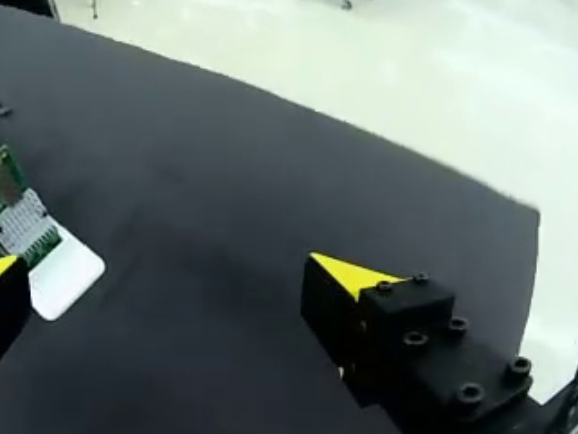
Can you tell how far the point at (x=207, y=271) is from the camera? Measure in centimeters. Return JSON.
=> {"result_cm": 33.6}
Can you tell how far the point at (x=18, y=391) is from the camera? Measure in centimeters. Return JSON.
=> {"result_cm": 24.4}
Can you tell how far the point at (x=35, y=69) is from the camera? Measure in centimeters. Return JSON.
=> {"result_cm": 47.5}
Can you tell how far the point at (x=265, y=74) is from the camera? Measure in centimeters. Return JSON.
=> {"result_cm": 174.7}
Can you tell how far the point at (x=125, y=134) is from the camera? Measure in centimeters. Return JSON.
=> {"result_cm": 41.6}
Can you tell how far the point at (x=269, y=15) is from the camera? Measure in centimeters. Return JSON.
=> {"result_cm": 209.5}
